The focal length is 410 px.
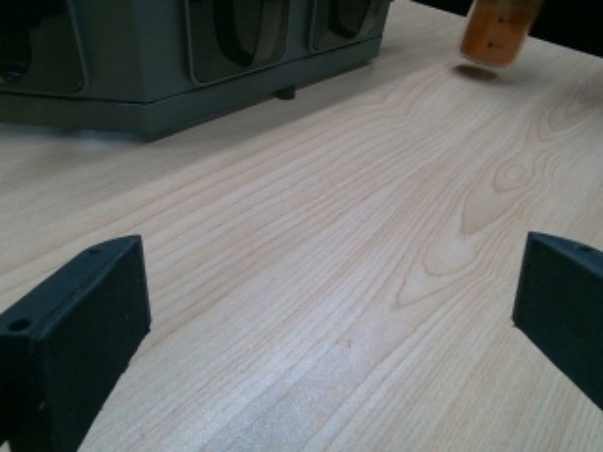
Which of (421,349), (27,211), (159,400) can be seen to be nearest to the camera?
(159,400)

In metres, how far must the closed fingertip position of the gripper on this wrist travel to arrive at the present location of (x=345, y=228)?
0.107

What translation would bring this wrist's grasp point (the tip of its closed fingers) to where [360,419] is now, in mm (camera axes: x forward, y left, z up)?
(29, -15, -60)

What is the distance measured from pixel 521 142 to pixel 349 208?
0.172 m

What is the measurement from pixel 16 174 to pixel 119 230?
7.9cm

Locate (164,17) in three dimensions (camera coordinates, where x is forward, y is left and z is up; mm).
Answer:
(212, 72, 110)

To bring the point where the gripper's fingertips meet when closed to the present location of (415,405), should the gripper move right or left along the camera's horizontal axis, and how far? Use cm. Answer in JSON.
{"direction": "right", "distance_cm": 3.5}

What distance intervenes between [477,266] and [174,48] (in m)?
0.201

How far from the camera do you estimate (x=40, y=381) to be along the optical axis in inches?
2.25

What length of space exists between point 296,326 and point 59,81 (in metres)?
0.184

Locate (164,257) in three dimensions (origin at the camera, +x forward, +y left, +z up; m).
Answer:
(0.189, 0.064, -0.014)

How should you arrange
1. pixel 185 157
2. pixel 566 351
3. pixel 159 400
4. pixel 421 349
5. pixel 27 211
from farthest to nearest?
pixel 185 157, pixel 27 211, pixel 421 349, pixel 159 400, pixel 566 351

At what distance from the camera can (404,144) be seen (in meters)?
0.295

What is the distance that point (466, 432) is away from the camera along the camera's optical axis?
14.4 cm

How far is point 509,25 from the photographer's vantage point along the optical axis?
1.163 ft

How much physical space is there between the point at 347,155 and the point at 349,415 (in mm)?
175

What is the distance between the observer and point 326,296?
0.183m

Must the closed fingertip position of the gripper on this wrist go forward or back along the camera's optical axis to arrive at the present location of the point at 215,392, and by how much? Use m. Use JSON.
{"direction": "forward", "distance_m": 0.030}

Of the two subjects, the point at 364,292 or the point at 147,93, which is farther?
the point at 147,93

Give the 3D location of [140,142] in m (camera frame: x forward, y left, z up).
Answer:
(0.260, 0.104, 0.054)

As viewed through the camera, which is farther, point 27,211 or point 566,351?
point 27,211

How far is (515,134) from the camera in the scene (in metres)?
0.325

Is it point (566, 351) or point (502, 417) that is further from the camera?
point (502, 417)

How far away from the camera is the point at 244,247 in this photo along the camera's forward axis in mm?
200

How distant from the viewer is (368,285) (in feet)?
0.626

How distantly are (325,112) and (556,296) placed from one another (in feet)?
0.848

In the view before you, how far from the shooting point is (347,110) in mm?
327
